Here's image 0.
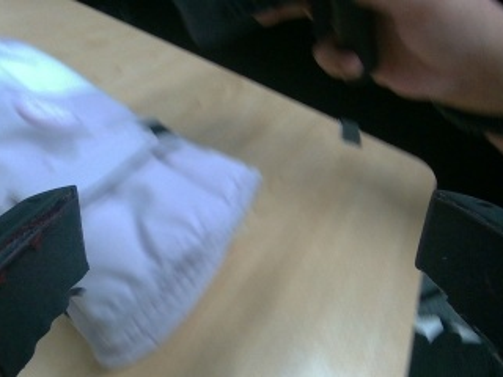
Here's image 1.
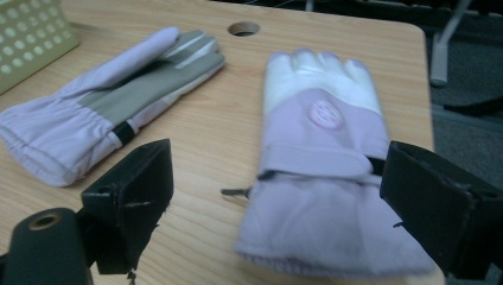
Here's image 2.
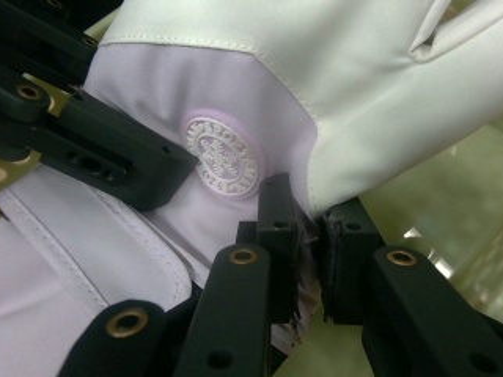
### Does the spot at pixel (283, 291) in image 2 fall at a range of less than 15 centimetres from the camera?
Yes.

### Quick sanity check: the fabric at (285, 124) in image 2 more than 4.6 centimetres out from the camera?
Yes.

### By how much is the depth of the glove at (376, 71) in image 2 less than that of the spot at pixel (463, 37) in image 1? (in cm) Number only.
138.6

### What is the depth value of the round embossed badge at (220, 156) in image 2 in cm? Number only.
10.7

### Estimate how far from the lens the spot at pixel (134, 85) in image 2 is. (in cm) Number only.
11.3

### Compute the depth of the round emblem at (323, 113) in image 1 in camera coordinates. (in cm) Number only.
20.9

